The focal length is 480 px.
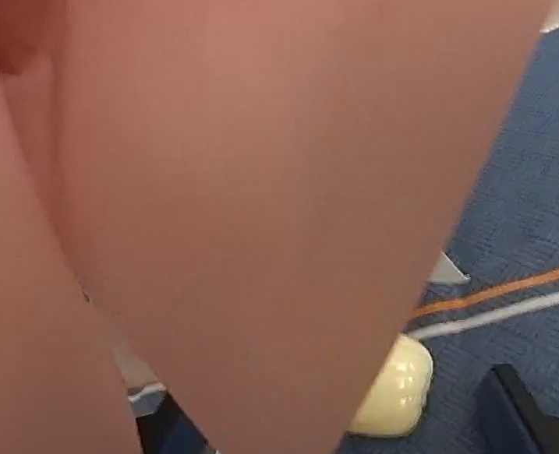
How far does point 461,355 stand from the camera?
0.135 meters

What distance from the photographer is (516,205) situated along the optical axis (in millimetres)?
157

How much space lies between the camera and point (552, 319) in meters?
0.122

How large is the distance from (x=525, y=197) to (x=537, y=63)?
0.296 ft

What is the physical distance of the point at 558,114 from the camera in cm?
17.1

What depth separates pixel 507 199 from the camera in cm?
16.1

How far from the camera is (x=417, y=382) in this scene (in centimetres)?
12.5

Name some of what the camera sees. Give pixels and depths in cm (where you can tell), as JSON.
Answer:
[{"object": "pink paper bouquet", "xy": [191, 64]}, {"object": "pale yellow snack", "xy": [394, 391], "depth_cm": 12.4}]

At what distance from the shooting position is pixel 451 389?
0.130 metres

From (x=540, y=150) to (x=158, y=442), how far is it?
166mm

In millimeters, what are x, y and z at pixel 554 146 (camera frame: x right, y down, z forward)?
(106, -33, 162)

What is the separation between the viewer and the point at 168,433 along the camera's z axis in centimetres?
9.3

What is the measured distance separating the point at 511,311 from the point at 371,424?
0.180 feet

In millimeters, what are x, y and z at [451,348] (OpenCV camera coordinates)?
(53, 38, 139)

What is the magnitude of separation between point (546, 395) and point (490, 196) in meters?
0.082
